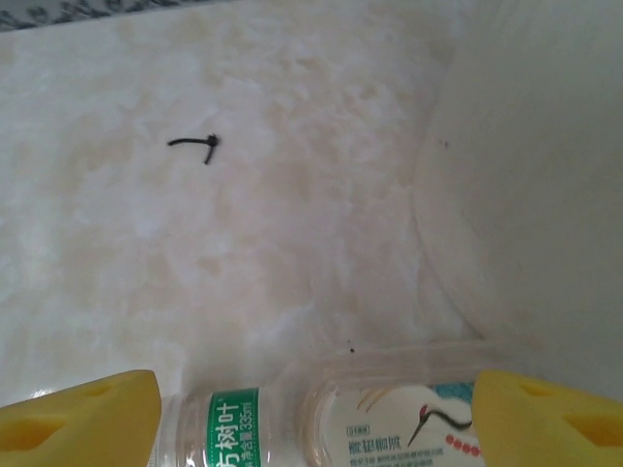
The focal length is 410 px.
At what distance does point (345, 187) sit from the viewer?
24.7cm

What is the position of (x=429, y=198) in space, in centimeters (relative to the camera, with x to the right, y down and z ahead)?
(6.1, -1.8, 21.0)

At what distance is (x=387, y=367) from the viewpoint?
7.91 inches

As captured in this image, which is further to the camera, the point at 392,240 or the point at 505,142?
the point at 392,240

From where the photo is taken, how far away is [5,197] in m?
0.230

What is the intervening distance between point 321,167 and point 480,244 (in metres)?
0.114

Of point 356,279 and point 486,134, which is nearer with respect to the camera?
point 486,134

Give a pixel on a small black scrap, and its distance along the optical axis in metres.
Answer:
(196, 141), 0.251 metres

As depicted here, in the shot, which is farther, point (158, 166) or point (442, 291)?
point (158, 166)

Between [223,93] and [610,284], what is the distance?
0.777 feet

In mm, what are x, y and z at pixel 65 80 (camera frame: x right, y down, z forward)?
(-161, -100, 266)

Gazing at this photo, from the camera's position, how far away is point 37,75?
0.267 metres

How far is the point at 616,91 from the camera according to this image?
91mm

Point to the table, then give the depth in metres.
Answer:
(191,253), 0.224 metres

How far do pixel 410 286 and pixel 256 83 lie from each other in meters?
0.168

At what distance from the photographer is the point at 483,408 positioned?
89 millimetres

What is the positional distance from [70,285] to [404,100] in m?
0.232

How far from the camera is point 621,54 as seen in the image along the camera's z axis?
0.088m

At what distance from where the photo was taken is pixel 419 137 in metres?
0.266
